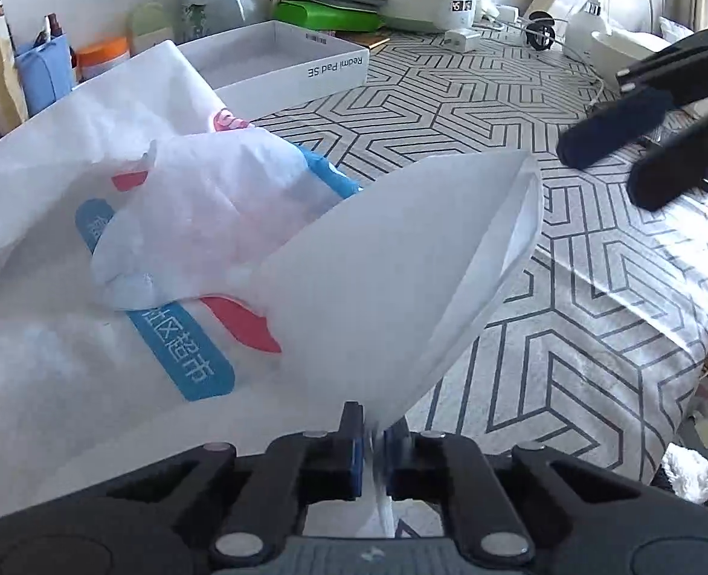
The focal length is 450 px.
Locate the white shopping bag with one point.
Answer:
(64, 359)

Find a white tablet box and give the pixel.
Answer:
(281, 63)

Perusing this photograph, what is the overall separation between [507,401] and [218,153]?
0.199 meters

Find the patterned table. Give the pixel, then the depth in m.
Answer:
(577,310), 0.228 m

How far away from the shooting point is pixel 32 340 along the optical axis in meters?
0.199

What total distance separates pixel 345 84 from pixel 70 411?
37.6cm

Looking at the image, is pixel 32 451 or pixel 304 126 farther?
pixel 304 126

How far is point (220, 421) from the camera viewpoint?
0.172 metres

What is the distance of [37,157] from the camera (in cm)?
24.2

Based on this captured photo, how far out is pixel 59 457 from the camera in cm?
15.8

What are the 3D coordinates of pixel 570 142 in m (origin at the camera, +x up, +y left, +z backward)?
(0.057, -0.082, -0.152)

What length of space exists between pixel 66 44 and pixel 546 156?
477 millimetres

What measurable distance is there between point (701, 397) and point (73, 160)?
4.830ft

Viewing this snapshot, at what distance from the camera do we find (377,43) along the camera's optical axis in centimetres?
54.5

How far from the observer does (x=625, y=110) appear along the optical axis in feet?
0.473

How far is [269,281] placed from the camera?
0.660ft

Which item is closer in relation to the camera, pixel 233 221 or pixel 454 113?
pixel 233 221

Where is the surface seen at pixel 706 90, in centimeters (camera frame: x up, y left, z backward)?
(8.7, -14.9, -13.5)

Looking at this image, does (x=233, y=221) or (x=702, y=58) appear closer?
(x=702, y=58)

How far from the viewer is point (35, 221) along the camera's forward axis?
0.786 feet
